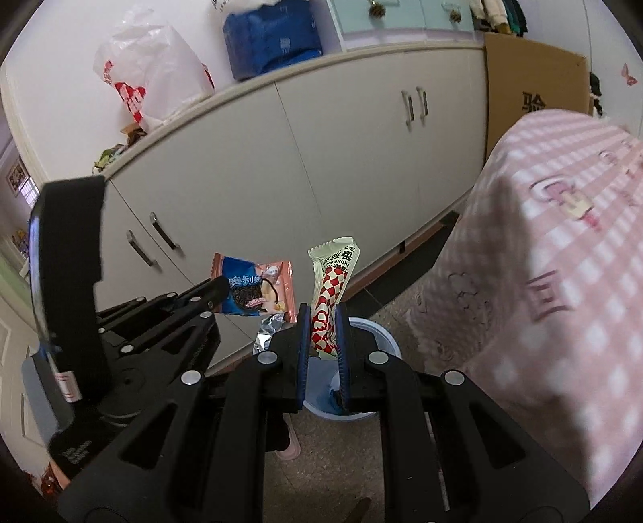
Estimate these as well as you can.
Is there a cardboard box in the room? Yes, there is.
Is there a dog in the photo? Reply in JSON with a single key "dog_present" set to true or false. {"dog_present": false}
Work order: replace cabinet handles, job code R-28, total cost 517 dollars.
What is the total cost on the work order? The total cost is 517 dollars.
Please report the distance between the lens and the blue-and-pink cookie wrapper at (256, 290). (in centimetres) About 21.2 cm
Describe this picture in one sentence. A black gripper reaches toward snack wrappers above a light-coloured bin, in a room with white cabinets and a pink checked cloth on the right.
